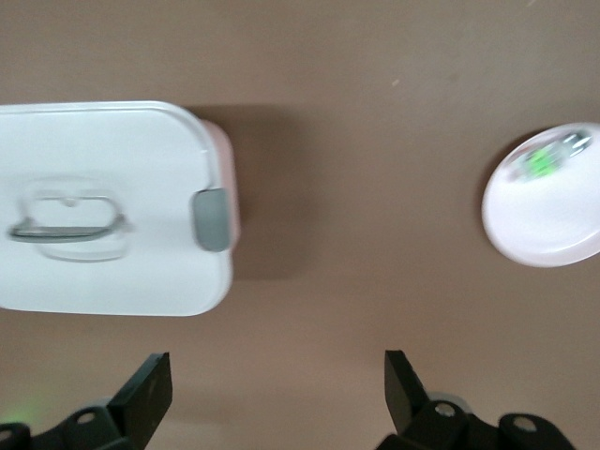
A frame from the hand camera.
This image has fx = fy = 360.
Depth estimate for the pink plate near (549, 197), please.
0.475 m

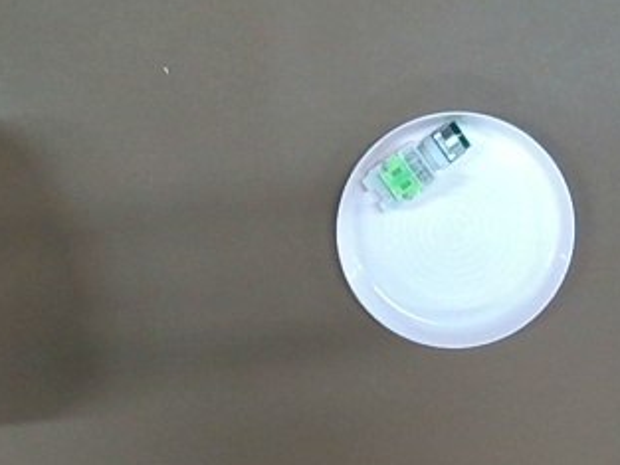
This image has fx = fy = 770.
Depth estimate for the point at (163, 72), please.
0.626 m

